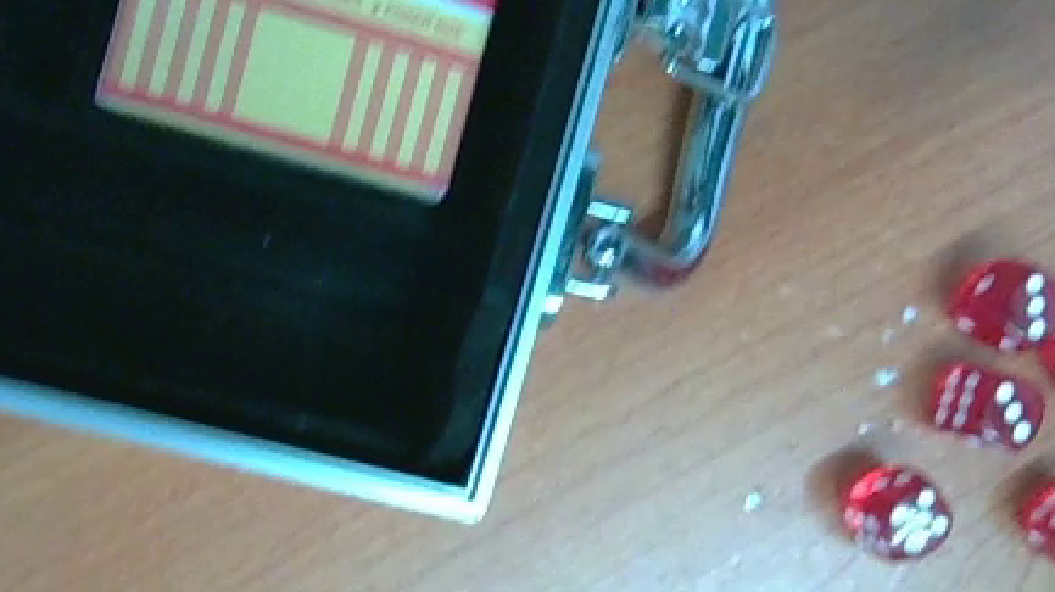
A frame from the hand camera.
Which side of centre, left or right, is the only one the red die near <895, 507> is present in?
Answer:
right
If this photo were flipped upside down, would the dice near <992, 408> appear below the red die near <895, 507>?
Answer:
yes
